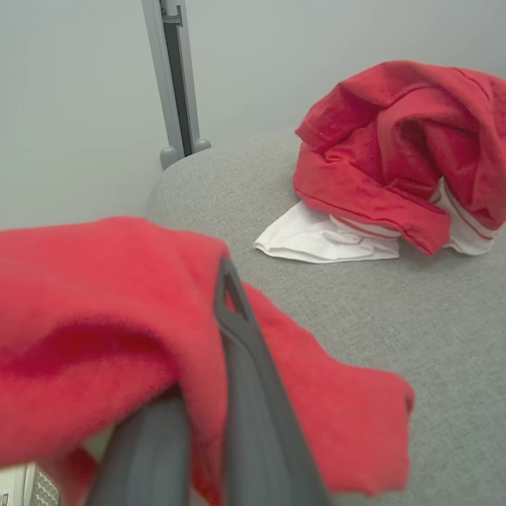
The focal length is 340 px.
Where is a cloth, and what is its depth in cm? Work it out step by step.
Pixel: (414, 125)
Edges: (387, 228), (449, 67)
Apparent size = √((449 - 387)² + (228 - 67)²) = 173 px
True size ≈ 11.0 cm
Depth = focal length · true size / apparent size = 340 · 11.0 / 173 = 21.6 cm
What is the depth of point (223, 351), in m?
0.07
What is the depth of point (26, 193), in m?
0.74
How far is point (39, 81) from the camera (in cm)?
62.4
